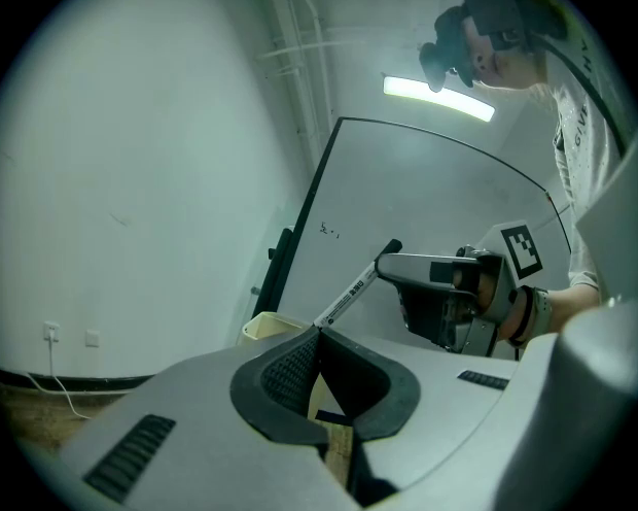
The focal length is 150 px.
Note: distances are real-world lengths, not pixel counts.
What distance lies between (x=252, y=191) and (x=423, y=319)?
68.08 inches

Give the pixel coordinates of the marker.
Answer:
(354, 293)

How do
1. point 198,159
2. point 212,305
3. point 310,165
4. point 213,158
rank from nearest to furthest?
point 198,159 → point 213,158 → point 212,305 → point 310,165

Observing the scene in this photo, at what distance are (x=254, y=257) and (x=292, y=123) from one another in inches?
76.95

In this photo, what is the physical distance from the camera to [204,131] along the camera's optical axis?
2.618ft

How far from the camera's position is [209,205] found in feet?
3.459

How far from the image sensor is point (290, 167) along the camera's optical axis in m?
2.054

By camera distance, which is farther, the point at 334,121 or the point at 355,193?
the point at 334,121

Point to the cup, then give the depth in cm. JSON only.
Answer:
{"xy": [263, 326], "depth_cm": 21.7}

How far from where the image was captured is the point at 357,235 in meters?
0.321

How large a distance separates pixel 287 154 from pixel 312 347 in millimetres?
2364

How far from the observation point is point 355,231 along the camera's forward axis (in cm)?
32.4

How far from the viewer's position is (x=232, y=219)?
131.5cm

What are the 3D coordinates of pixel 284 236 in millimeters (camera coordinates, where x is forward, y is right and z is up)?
(318, -72, 40)

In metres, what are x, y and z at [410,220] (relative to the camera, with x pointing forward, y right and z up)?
(0.326, 0.211, 0.080)

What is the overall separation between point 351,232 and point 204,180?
1241 millimetres

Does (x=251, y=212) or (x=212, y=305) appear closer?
(x=212, y=305)

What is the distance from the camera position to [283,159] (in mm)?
1849

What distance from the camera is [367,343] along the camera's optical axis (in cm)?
8.2
